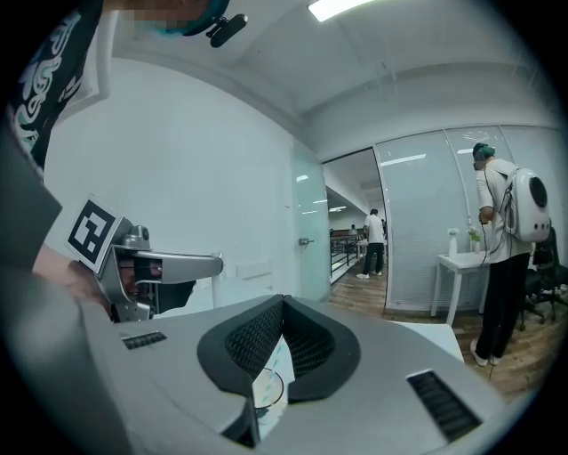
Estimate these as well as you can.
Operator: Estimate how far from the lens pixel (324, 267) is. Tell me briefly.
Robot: The camera sees pixel (324, 267) at a depth of 184 centimeters.
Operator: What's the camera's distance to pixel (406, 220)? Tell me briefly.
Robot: Pixel (406, 220) appears at a camera distance of 131 centimeters.
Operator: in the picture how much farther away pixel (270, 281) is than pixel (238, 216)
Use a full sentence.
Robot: From the camera, pixel (270, 281) is more distant than pixel (238, 216) by 16 centimeters.
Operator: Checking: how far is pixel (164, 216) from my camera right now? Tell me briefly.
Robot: The camera's distance to pixel (164, 216) comes out to 64 centimeters.
